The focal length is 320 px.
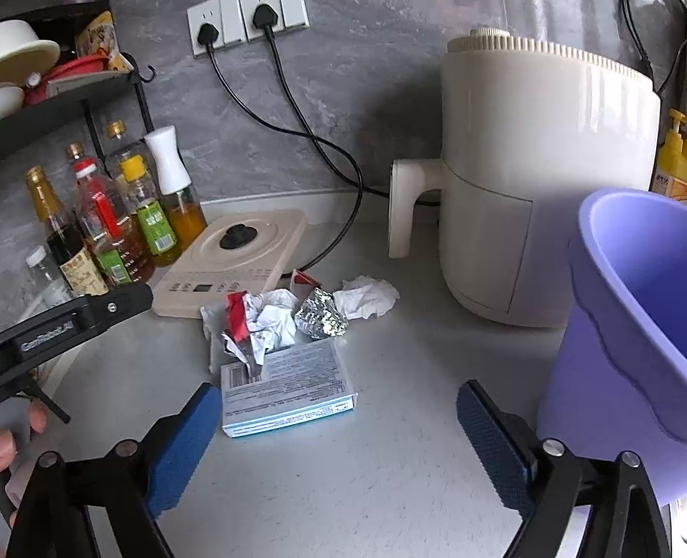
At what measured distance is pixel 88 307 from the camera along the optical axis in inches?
4.25

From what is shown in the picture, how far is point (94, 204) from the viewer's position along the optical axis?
33.2 cm

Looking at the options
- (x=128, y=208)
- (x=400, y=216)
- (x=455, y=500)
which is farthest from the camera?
(x=128, y=208)

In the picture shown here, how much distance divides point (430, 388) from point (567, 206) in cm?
18.1

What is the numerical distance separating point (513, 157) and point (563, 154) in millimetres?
39

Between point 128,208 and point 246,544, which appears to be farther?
point 128,208

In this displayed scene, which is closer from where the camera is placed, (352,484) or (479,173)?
(352,484)

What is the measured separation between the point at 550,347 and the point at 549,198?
0.146 m

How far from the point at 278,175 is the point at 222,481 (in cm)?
41.5

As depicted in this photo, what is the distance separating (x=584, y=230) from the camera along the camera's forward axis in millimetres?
112

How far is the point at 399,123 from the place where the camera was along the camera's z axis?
0.388 metres

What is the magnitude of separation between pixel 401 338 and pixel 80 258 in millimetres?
446

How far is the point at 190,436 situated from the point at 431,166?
0.959 feet

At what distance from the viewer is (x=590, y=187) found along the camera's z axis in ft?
0.562

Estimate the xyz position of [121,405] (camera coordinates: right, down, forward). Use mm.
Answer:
(-231, 128, 249)

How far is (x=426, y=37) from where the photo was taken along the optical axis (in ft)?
0.999

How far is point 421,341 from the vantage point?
282 mm

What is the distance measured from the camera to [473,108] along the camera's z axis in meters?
0.191

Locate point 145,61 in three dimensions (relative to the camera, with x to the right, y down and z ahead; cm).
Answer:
(-31.9, -36.2, 34.6)

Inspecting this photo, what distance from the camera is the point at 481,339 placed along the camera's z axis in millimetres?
273

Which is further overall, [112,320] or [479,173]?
[479,173]

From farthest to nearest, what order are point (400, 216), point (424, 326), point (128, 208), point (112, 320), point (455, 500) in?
point (128, 208)
point (400, 216)
point (424, 326)
point (455, 500)
point (112, 320)

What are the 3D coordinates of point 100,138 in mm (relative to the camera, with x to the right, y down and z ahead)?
(-461, -277, 426)
